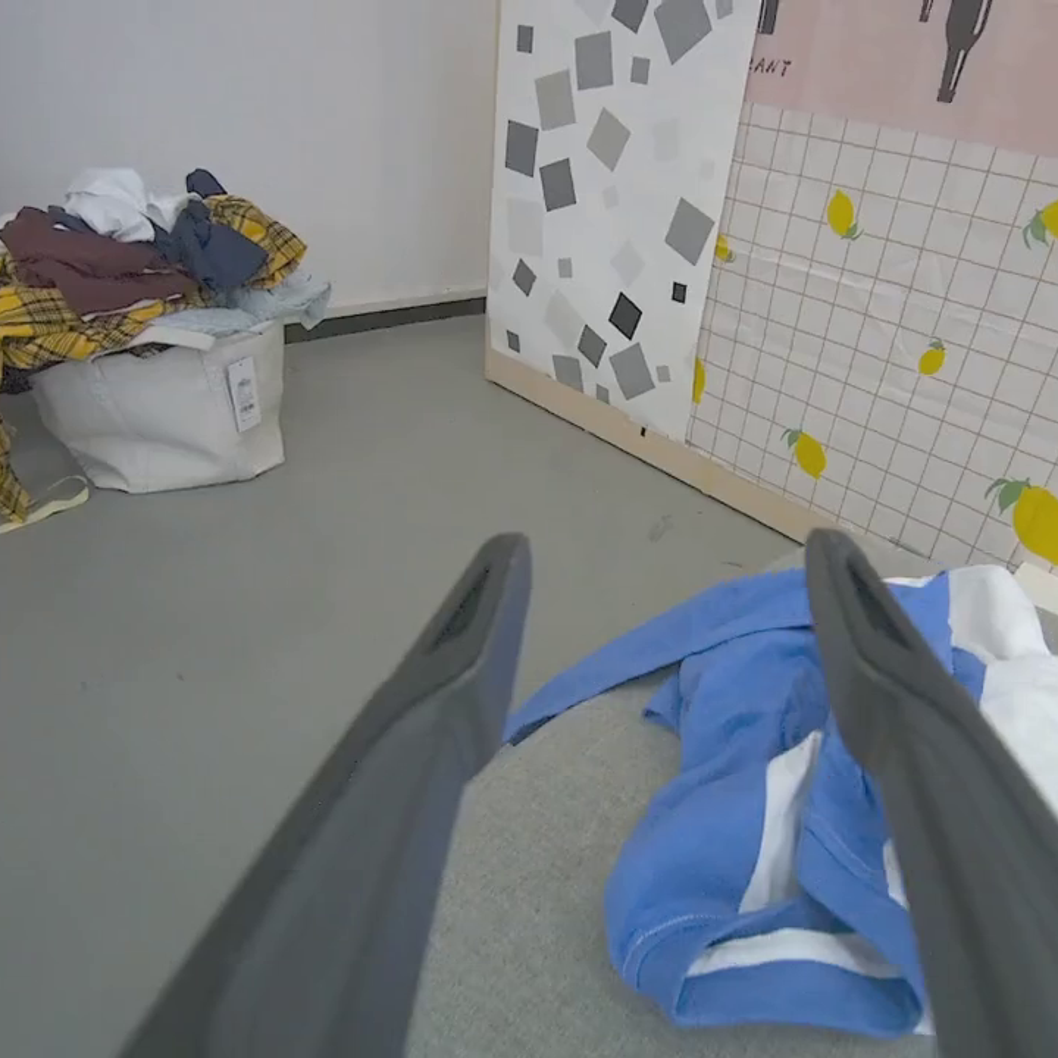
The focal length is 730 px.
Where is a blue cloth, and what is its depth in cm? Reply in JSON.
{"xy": [756, 920], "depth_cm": 25.1}
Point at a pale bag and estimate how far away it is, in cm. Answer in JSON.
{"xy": [162, 416], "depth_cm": 110.0}
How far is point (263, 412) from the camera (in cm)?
122.3
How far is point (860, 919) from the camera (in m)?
0.25
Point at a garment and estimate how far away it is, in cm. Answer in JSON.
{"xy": [109, 274], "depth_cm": 97.0}
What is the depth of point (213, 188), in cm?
109.6
